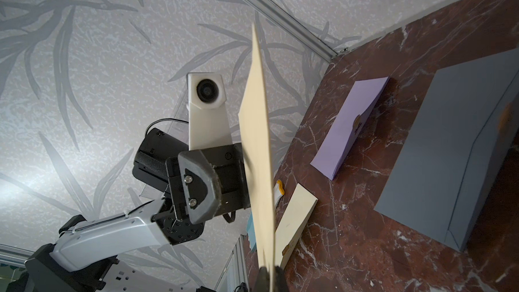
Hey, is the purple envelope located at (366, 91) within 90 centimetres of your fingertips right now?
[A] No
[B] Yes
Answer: [B] Yes
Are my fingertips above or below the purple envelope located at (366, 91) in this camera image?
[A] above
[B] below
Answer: [B] below
